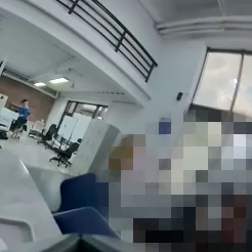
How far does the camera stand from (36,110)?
17.165 feet

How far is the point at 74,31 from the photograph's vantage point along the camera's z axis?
2550 mm

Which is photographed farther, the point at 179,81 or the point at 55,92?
the point at 55,92

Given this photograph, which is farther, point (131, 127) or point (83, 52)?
point (131, 127)

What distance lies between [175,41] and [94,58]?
2.898 m

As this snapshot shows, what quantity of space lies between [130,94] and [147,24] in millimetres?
2223

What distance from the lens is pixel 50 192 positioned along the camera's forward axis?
224.7 centimetres

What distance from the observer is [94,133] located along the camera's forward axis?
4556mm

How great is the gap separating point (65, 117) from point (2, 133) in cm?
270.1

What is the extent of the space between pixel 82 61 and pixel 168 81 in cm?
229.3

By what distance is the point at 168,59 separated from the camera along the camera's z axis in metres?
4.564

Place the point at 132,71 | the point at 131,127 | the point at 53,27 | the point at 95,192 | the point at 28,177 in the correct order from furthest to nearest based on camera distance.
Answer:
the point at 131,127 > the point at 132,71 > the point at 53,27 > the point at 95,192 > the point at 28,177

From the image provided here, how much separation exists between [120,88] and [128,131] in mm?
1191

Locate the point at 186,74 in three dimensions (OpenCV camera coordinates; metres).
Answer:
(1.559, -1.314, 4.078)

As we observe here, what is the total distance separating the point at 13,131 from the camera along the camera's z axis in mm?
4230

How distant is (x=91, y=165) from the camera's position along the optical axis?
4174 mm

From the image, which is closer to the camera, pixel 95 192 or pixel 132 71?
pixel 95 192

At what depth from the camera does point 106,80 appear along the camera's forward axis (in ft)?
12.097

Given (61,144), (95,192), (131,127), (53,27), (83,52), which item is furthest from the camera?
(61,144)

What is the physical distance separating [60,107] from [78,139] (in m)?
1.534

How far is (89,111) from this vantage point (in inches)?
220.32

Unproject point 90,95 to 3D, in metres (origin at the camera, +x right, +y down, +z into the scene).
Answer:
(-1.220, -1.113, 5.550)

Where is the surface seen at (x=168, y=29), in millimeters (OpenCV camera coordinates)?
(1304, -2720, 4358)
